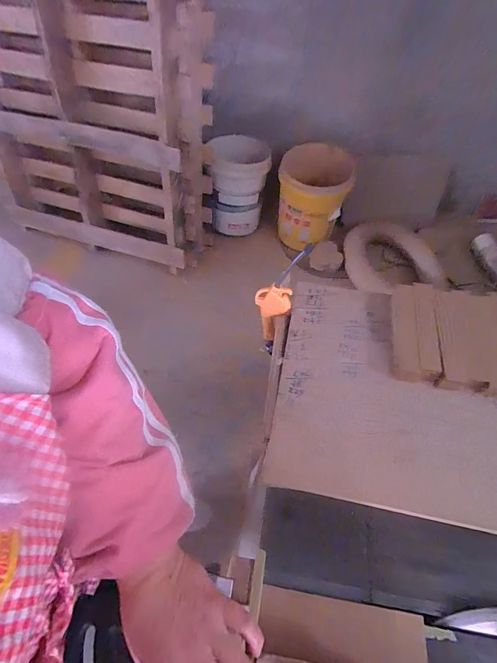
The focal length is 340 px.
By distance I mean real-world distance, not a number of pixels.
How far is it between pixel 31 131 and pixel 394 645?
1.856 metres

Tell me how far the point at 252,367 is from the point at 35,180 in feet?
4.596

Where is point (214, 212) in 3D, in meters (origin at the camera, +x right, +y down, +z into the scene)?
(-0.165, -0.582, 1.652)

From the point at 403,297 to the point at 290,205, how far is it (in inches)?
44.81

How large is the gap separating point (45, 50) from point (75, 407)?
163.4 cm

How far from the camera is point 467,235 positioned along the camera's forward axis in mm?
1725

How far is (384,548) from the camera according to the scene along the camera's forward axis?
374 mm

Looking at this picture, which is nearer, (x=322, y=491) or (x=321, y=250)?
(x=322, y=491)

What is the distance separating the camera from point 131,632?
0.281 meters

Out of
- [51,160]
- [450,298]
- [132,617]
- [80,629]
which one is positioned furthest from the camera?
[51,160]

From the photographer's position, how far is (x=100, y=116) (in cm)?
136.3

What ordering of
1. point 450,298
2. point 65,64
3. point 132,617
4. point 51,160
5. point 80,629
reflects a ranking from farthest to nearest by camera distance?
point 51,160 → point 65,64 → point 450,298 → point 80,629 → point 132,617

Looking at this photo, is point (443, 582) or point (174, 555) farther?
point (443, 582)

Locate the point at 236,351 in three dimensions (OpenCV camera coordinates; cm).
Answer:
(-5.3, 8.8, 148.3)

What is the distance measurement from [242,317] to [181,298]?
31.6 cm

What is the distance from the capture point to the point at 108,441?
0.277m

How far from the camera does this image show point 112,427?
10.96 inches

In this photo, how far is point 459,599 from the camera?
0.341 m

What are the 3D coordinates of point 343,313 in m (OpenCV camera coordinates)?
(0.151, -0.028, 0.536)

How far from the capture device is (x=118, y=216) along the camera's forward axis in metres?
1.634

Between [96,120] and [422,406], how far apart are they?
62.27 inches

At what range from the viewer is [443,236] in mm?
1765

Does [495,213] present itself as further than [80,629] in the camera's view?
Yes
